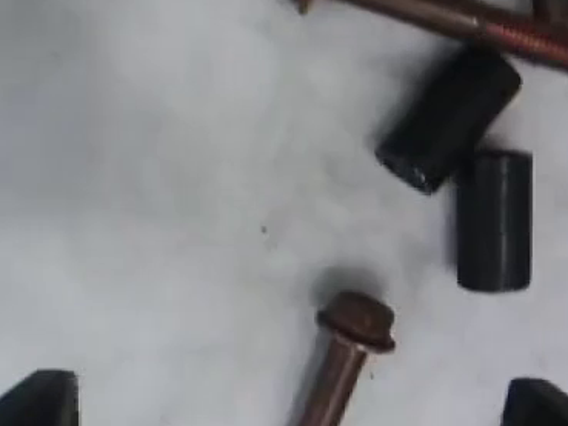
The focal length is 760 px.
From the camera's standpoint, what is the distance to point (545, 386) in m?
0.111

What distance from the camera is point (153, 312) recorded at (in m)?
0.185

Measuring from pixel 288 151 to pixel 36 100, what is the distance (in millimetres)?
59

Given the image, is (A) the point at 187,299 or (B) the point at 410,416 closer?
(A) the point at 187,299

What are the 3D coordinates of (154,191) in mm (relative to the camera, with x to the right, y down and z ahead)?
(-31, -5, 179)

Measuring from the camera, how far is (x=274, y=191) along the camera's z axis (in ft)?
0.609

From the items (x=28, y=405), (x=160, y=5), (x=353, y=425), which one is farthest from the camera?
(x=353, y=425)

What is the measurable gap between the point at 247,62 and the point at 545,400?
0.345ft

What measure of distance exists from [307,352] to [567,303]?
0.074 meters

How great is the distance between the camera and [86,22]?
0.555ft

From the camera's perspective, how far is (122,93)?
17.3cm

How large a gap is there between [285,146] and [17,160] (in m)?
0.062

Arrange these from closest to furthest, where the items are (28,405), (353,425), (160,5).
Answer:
(28,405) < (160,5) < (353,425)

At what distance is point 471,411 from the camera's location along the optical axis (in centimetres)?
21.1

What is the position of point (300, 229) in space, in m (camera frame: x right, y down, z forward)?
(0.004, 0.004, 0.189)

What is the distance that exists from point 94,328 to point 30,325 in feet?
0.048

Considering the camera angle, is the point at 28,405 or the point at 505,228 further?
the point at 505,228

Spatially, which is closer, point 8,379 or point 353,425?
point 8,379

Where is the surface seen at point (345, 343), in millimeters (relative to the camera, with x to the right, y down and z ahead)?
(15, 32, 185)

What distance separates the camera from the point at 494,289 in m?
0.187

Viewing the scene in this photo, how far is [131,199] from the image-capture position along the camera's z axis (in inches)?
7.03

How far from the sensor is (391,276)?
19.7 cm
